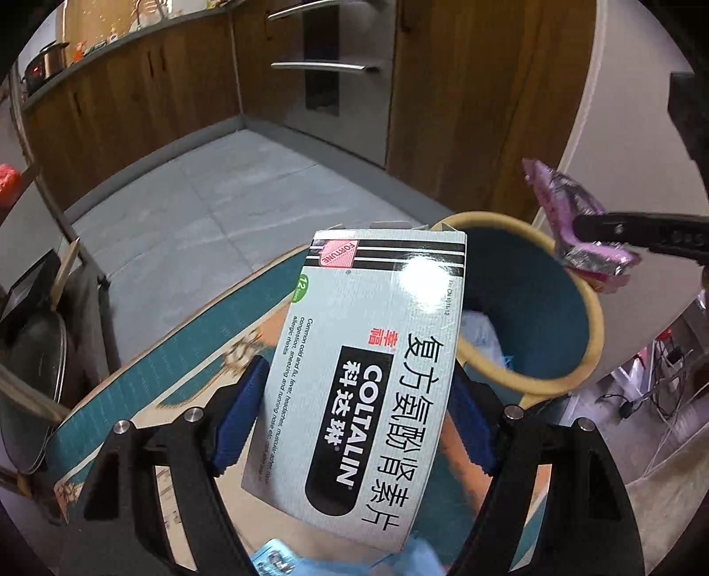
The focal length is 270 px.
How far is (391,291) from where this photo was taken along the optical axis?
0.101 metres

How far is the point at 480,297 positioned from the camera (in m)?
0.435

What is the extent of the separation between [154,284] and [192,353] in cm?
50.2

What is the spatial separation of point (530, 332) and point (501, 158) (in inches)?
12.93

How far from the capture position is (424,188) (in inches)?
24.86

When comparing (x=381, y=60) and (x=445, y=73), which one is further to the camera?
(x=381, y=60)

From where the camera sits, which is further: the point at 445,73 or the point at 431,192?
the point at 431,192

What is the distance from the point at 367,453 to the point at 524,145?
0.530 metres

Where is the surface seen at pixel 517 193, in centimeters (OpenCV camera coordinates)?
(32.6, -19.1, 43.9)

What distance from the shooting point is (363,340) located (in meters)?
0.097

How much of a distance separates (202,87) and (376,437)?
155.2 centimetres

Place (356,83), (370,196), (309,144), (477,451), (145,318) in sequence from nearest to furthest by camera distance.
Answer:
(477,451) < (145,318) < (356,83) < (370,196) < (309,144)

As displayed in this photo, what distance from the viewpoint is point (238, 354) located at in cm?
24.1

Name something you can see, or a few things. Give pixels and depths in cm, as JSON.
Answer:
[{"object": "rug", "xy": [177, 360], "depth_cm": 23.1}, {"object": "medicine box", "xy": [368, 377], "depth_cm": 9.1}]

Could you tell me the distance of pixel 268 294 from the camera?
0.280 m

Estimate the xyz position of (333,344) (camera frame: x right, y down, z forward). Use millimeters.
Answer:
(-7, 20, 101)

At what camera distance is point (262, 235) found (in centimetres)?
68.6

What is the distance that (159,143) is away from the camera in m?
0.971
